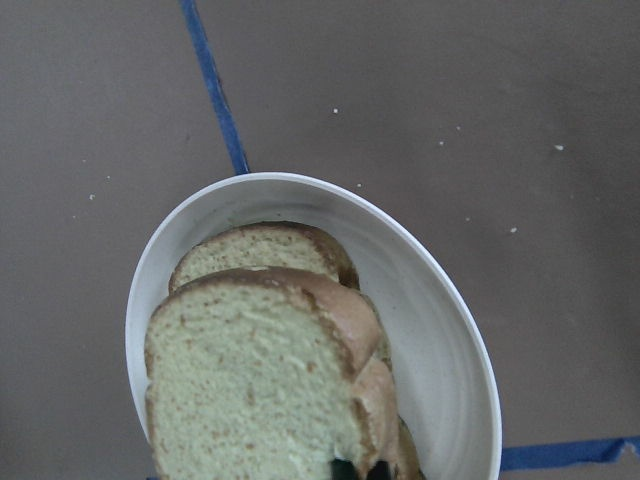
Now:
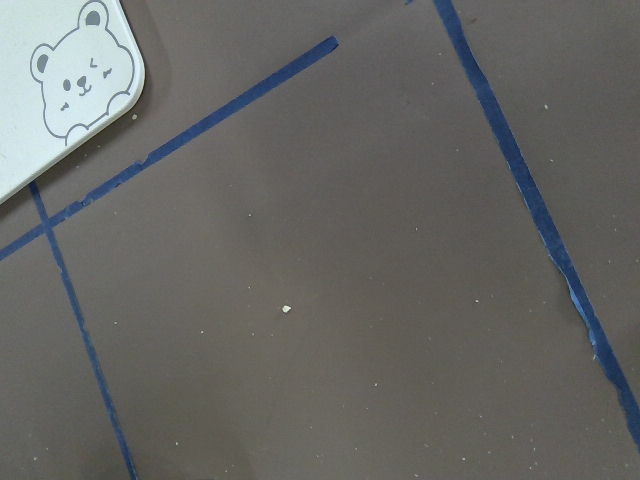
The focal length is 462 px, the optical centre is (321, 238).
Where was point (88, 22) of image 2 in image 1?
out of view
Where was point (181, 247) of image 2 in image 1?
out of view
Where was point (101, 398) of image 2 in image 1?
[197, 66]
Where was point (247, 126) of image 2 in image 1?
out of view
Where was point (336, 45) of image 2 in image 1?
out of view
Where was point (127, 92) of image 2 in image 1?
out of view
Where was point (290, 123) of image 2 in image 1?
out of view
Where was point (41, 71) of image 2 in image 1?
out of view
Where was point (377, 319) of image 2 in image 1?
out of view
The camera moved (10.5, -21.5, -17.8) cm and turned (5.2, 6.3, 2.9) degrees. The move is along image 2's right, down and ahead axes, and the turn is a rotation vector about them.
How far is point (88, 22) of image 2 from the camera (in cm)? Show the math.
Match in image 1: out of view, so can't triangulate
Depth ≈ 40.7 cm
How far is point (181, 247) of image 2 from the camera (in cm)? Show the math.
Match in image 1: out of view, so can't triangulate
Depth ≈ 38.5 cm
